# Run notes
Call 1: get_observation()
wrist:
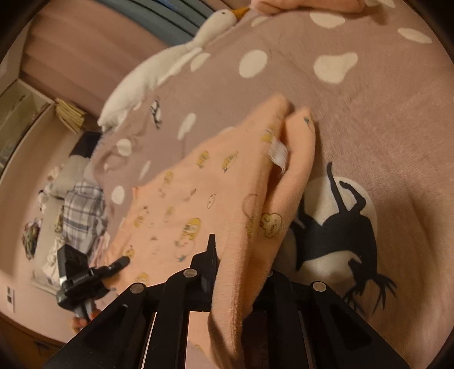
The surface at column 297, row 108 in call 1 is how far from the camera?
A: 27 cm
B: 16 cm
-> B
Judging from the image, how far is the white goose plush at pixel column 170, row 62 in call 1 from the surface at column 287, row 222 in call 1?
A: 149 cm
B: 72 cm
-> B
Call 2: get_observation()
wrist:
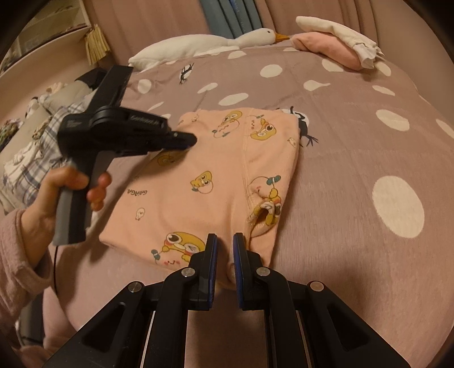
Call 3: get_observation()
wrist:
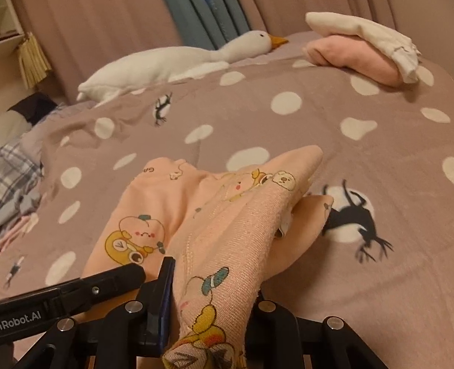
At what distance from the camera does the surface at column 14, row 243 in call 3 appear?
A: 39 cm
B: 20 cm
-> A
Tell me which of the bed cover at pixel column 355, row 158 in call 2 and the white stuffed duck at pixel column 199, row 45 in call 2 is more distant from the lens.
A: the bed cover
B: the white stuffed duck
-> B
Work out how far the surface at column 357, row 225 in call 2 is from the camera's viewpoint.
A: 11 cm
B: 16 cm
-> A
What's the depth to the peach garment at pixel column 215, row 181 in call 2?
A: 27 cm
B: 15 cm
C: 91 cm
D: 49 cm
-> B
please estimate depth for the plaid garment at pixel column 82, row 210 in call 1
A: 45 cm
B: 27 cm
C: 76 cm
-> C
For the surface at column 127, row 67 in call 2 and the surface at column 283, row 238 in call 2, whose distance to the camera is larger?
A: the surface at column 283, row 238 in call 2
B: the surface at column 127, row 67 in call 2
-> B
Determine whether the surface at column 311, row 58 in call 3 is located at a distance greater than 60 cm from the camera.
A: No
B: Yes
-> A
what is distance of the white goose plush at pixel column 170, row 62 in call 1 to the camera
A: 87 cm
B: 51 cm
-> B
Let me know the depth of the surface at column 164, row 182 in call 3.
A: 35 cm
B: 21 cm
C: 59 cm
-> B
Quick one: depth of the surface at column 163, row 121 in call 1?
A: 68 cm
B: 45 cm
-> B
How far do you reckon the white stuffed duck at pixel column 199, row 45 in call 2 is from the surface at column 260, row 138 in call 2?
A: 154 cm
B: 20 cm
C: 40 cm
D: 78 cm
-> D
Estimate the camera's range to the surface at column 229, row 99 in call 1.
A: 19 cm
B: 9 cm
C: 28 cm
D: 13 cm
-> C
